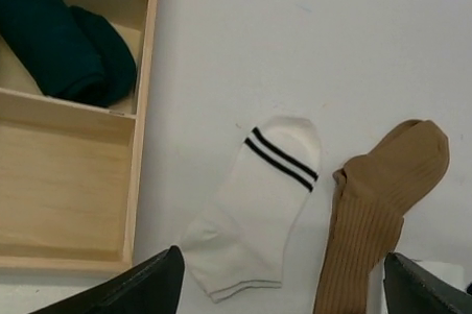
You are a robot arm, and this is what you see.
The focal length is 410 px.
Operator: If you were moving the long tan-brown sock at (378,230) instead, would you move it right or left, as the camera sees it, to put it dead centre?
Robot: left
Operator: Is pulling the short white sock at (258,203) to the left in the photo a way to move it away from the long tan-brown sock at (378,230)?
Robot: yes
